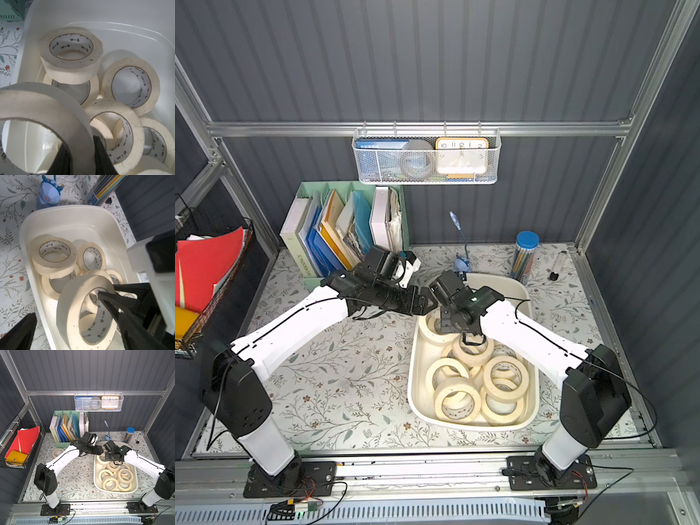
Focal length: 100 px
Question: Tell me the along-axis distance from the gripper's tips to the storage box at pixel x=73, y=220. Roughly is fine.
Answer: That'd be 12 in.

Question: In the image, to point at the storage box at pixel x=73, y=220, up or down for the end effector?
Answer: The answer is up.

